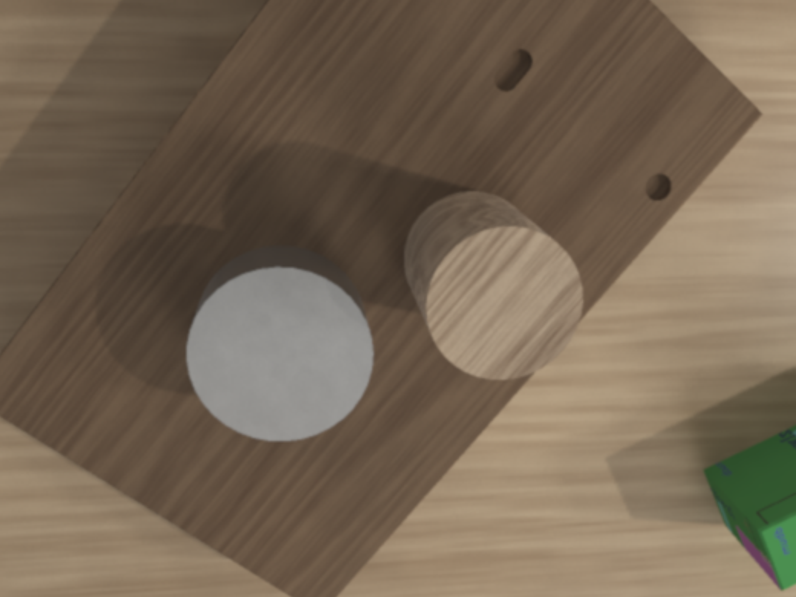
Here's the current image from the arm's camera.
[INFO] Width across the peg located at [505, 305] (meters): 0.04 metres
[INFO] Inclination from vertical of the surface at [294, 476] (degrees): 90 deg
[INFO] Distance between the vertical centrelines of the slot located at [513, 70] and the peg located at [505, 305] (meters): 0.05 metres
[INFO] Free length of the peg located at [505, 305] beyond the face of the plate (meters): 0.05 metres
